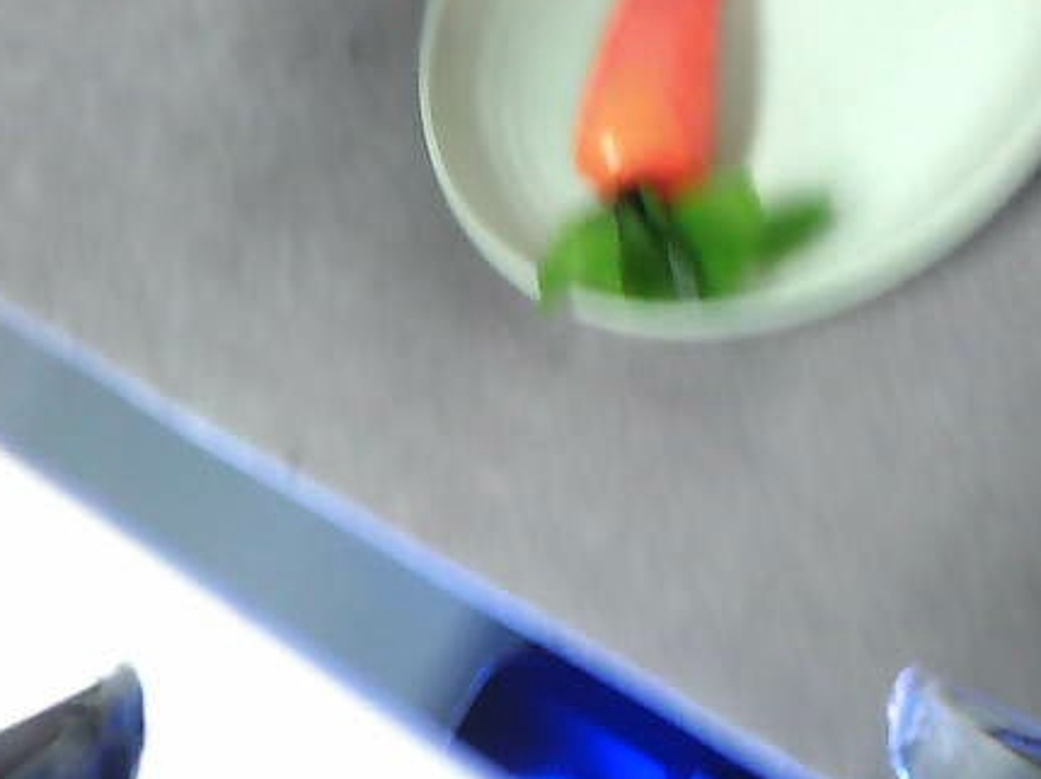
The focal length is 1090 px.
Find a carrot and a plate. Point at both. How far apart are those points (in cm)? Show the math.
Carrot: pixel (650, 95), depth: about 30.2 cm
Plate: pixel (909, 56), depth: about 31.6 cm
Offset across the image: about 7.8 cm
Depth offset = 31.6 - 30.2 = 1.4 cm
Straight-line distance = sqrt(offset across the image^2 + depth offset^2) = sqrt(7.8^2 + 1.4^2) = 7.9 cm
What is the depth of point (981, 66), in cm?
30.0
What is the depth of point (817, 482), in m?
0.308
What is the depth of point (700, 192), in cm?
29.8
